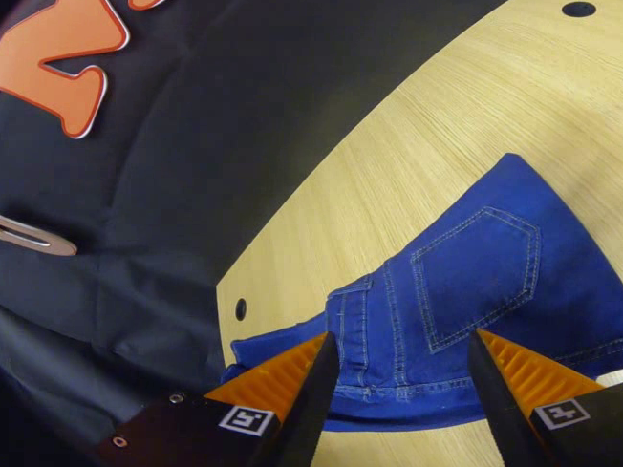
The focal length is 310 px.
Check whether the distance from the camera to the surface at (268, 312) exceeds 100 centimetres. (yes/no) no
